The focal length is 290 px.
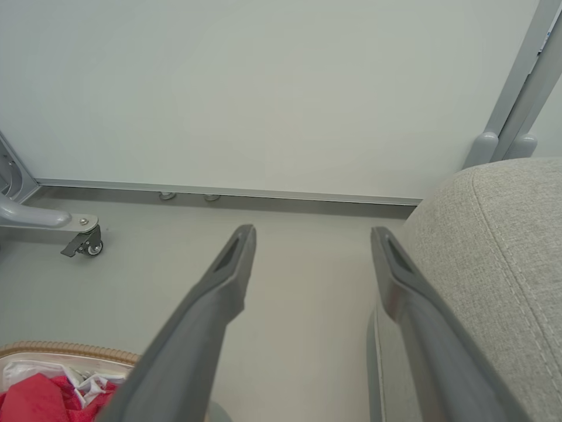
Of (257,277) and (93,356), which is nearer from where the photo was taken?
(93,356)

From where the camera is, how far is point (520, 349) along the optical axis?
5.51 inches

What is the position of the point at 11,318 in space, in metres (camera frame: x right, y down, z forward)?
(-0.475, 0.190, 0.520)

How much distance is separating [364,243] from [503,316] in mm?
444

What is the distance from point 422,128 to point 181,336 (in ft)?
1.69

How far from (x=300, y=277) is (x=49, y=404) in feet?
1.23

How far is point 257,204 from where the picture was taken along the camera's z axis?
699mm

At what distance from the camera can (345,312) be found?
487 mm

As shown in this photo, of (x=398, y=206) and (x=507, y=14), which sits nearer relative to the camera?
(x=507, y=14)

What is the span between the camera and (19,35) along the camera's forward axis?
461mm

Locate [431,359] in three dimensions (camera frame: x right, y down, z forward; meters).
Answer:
(0.034, 0.033, 0.061)

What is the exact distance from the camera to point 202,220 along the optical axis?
2.196 feet

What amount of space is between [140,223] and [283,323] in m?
0.41

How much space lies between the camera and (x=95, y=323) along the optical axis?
50.6 cm

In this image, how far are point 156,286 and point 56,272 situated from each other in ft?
0.71

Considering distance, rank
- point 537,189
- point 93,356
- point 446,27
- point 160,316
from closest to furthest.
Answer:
point 537,189
point 93,356
point 446,27
point 160,316

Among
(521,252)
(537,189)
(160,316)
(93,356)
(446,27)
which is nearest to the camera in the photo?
(521,252)

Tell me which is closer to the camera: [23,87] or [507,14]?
[507,14]

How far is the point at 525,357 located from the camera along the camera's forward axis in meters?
0.14

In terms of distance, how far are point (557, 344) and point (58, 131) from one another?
0.76 meters

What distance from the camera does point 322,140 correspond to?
1.691ft

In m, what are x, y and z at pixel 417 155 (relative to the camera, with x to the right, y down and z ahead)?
(0.252, -0.102, 0.509)

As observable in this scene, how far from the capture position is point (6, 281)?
576mm
